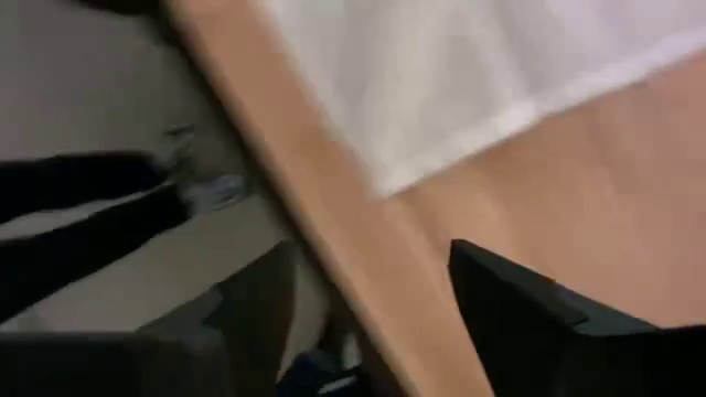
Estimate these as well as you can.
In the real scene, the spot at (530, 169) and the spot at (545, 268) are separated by 59 mm, point to point.
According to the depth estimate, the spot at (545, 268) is 205 mm from the camera.
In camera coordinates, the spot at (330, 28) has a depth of 200 mm.
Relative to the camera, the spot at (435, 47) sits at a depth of 190 mm.
